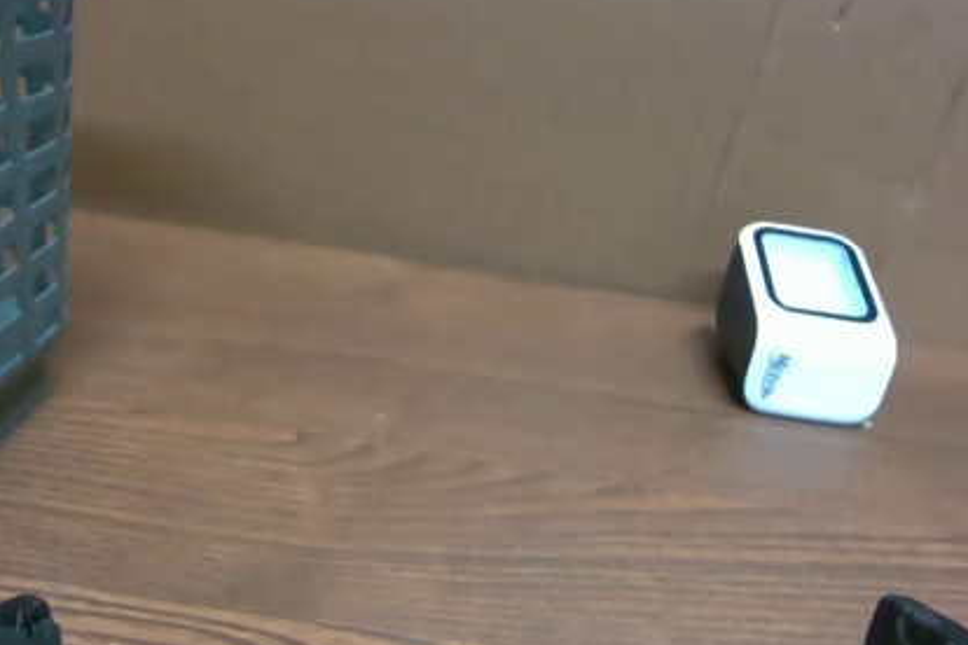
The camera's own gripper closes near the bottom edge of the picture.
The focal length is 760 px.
Along the tool's pointing axis, how far past the tip is the white scanner box @ <807, 342> in millimetres? A rough figure will do.
=> The white scanner box @ <807, 342>: 347 mm.
left or right for the white scanner box @ <807, 342>
=> Going by the photo, right.
